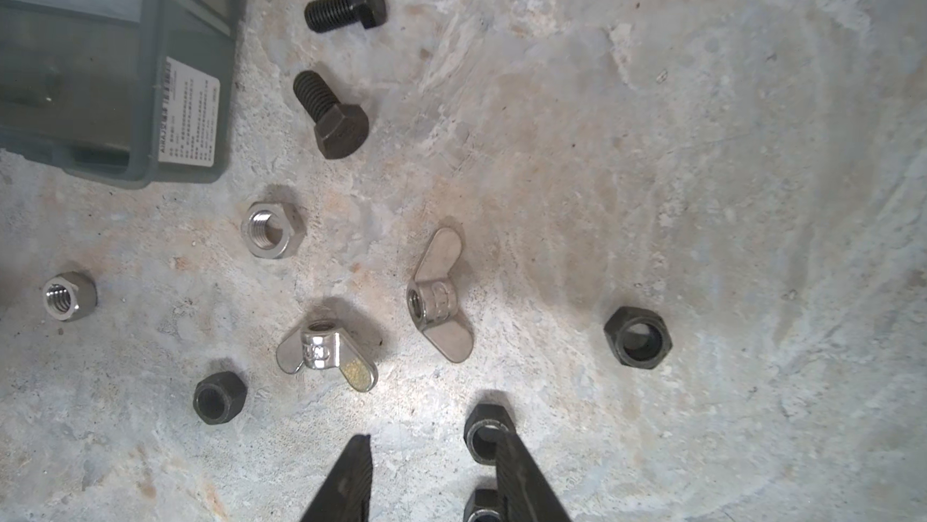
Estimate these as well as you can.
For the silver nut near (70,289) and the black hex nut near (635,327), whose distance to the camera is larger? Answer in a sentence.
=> Between the silver nut near (70,289) and the black hex nut near (635,327), the one lying at greater depth is the silver nut.
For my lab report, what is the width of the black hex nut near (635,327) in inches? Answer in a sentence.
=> Width-wise, the black hex nut near (635,327) comes in at 0.9 in.
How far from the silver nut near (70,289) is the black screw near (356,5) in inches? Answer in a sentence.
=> As the crow flies, the black screw near (356,5) to the silver nut near (70,289) is 7.7 in.
